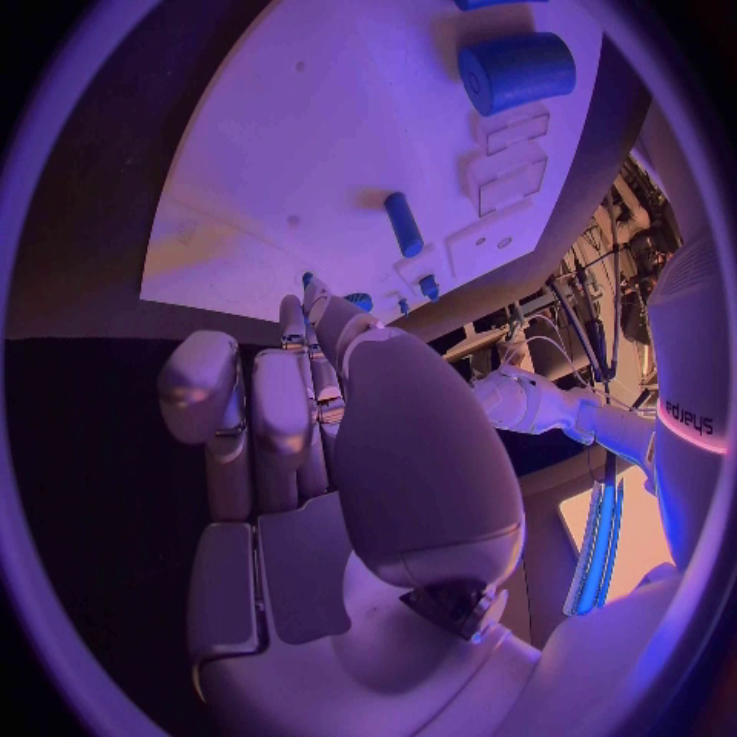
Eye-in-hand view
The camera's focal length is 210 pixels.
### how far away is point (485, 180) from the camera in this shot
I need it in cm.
Depth: 11.5 cm.

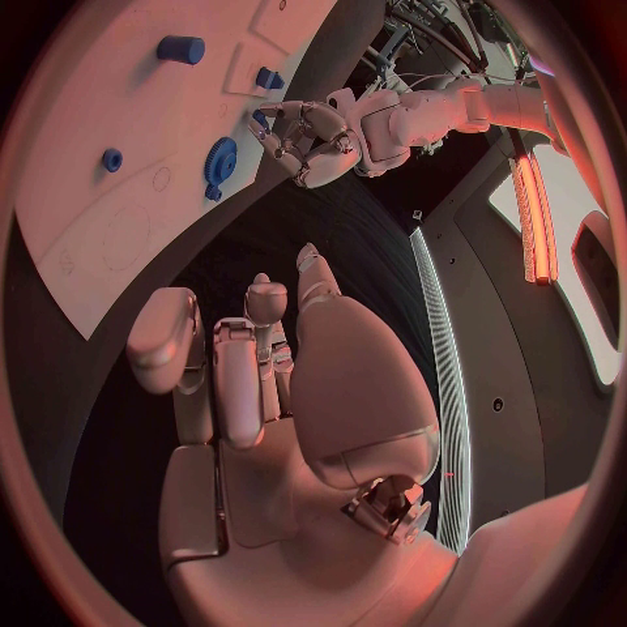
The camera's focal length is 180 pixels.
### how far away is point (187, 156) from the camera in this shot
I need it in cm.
Depth: 13.3 cm.

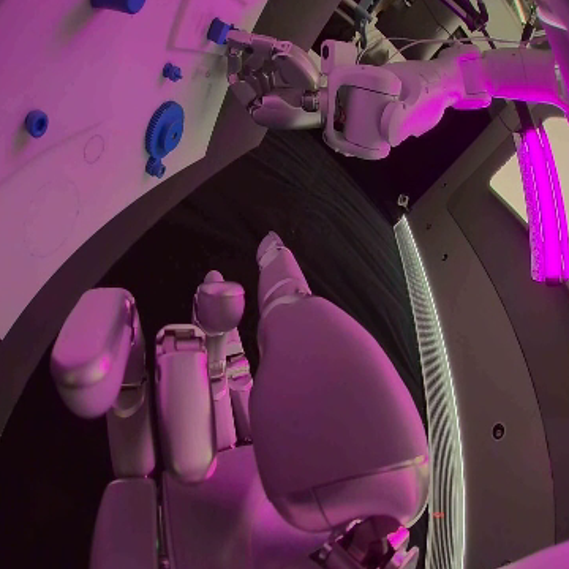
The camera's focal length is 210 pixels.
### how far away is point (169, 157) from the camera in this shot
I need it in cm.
Depth: 24.2 cm.

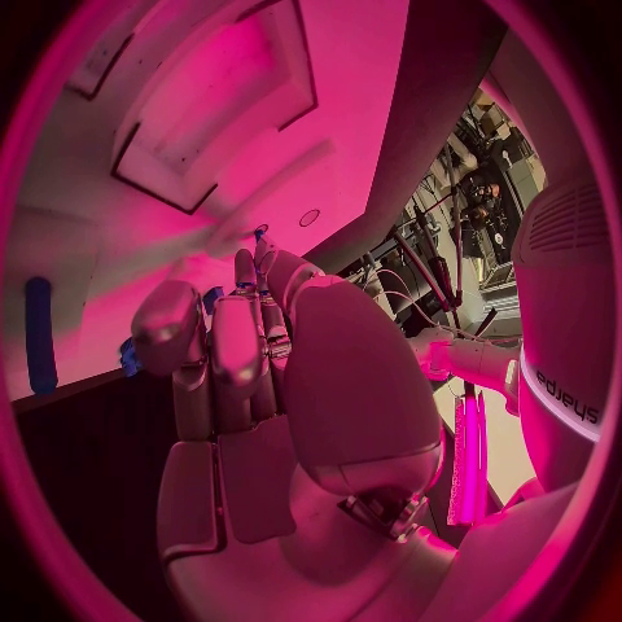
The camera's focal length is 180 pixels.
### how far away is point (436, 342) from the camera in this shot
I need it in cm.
Depth: 40.7 cm.

